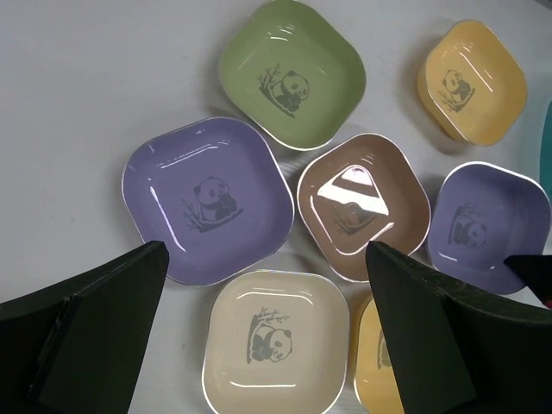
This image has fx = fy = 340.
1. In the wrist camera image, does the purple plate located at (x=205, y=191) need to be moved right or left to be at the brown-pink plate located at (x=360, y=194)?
Right.
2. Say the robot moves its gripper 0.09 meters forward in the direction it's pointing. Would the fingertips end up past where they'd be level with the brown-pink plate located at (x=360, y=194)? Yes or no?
No.
